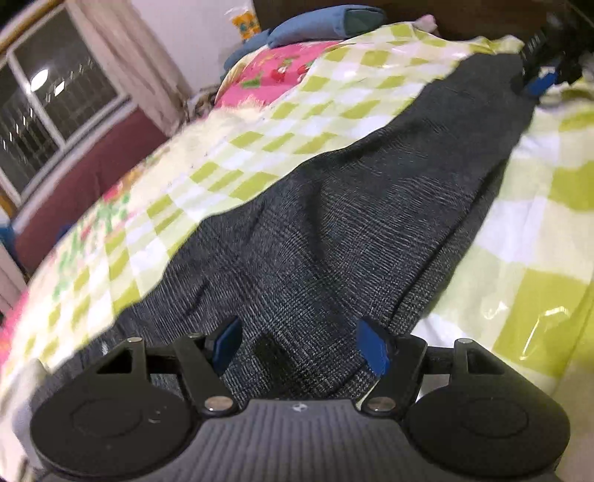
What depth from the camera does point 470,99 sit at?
25.2 centimetres

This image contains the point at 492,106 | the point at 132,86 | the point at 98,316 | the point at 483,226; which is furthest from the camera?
the point at 132,86

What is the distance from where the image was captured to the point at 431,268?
5.77 inches

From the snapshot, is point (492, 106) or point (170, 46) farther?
point (170, 46)

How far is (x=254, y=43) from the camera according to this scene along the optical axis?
2.903 feet

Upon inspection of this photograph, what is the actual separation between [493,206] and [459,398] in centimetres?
16.0

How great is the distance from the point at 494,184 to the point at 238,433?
217 millimetres

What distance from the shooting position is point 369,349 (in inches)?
4.33

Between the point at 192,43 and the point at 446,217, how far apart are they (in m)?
2.36

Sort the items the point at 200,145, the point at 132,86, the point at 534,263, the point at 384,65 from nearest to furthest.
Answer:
the point at 534,263 < the point at 384,65 < the point at 200,145 < the point at 132,86

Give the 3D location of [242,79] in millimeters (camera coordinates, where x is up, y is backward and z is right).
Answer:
(599, -796, -197)

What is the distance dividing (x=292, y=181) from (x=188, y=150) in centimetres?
54.2

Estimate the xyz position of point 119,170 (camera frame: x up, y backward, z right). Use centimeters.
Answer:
(59.8, -157.9, -126.9)

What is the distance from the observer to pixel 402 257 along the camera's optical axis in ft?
0.51

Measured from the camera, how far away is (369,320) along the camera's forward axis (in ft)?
0.40

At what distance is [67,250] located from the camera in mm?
692

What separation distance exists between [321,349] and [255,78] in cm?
82.6

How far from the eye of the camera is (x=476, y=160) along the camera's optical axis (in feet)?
0.61

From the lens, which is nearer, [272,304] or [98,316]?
[272,304]

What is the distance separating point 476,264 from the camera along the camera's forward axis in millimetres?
141

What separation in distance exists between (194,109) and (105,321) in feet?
6.21

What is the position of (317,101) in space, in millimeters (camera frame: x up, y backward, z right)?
(310, -497, 33)
